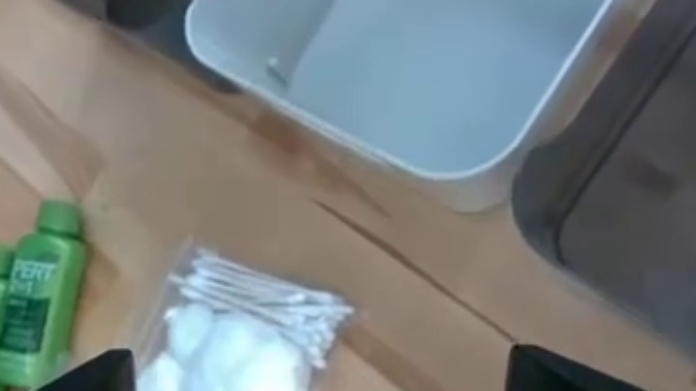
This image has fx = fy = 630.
**Should the green bottle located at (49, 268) go left or right if it is to be horizontally centred in this photo?**
Right

**Left or right: which way does the white bin located at (405, 35) travel to reach the green bottle in this shot?**
Left

**Measured from the white bin located at (405, 35), is the green bottle up or down in the camera frame?**
Down

